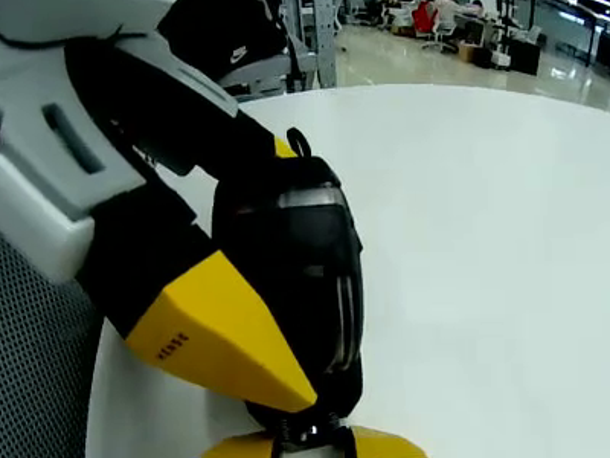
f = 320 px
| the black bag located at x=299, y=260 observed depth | 8.8 cm. |
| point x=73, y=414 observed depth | 13.1 cm. |
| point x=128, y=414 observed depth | 12.3 cm. |
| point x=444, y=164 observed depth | 26.0 cm. |
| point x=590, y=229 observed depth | 18.9 cm. |
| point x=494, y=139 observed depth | 29.9 cm. |
